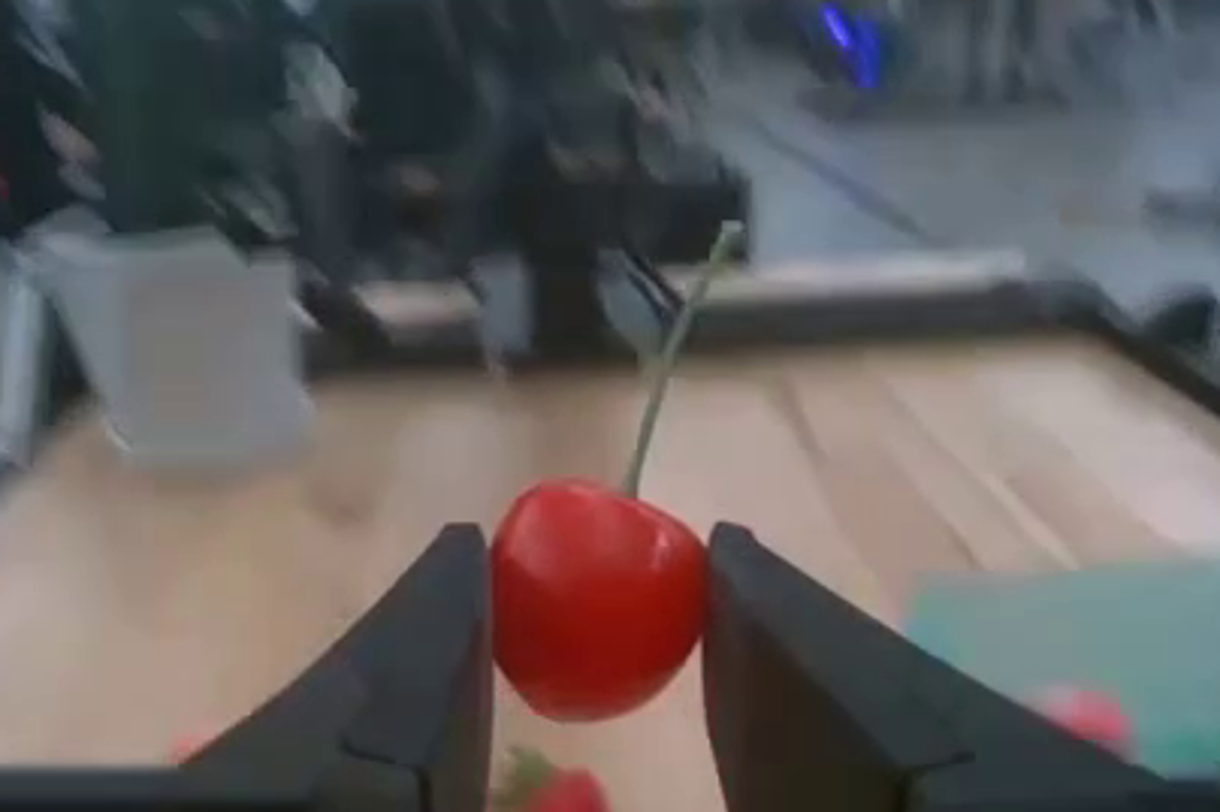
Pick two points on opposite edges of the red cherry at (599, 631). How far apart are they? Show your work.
Physical span ≈ 2.4 cm
Opposite edges: (599, 487), (599, 719)
Span in the image = 719 − 487 = 232 px
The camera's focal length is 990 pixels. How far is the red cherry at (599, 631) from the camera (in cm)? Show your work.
Distance from the camera = focal length × physical span / span in the image = 990 × 2.4 / 232 = 10.2 cm
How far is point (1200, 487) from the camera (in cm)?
49.5
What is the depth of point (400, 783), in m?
0.060
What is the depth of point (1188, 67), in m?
4.501
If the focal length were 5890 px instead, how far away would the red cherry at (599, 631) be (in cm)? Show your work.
Distance from the camera = focal length × physical span / span in the image = 5890 × 2.4 / 232 = 60.9 cm
